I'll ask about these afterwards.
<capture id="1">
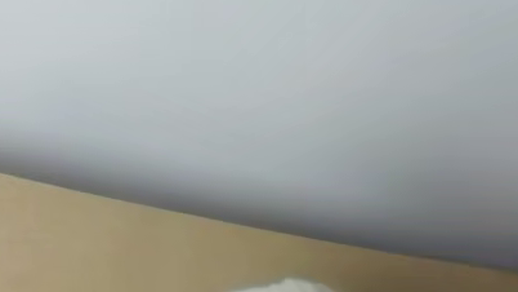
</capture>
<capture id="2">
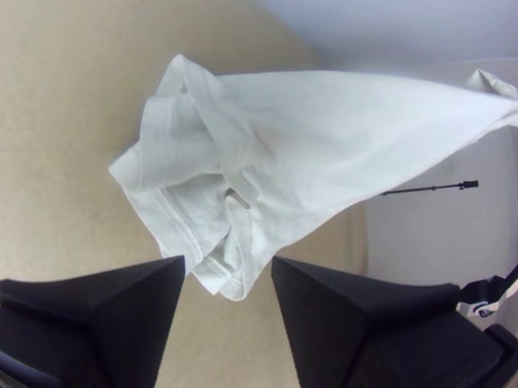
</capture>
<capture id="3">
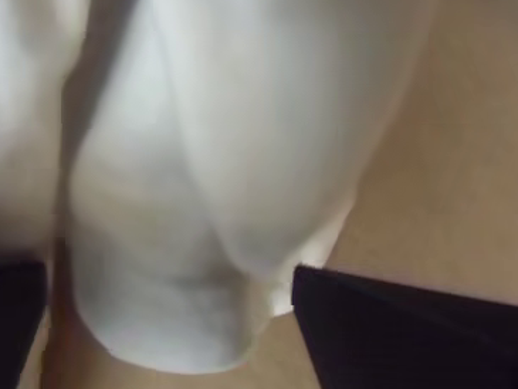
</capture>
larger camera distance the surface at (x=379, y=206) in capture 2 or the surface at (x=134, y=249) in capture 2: The surface at (x=379, y=206) in capture 2.
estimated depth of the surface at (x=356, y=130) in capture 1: 398 mm.
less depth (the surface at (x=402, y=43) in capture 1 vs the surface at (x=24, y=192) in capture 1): The surface at (x=24, y=192) in capture 1.
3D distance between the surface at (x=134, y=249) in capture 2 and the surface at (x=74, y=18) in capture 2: 190 mm.
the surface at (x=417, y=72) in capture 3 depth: 247 mm.
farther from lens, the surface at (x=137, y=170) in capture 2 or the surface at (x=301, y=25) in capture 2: The surface at (x=301, y=25) in capture 2.
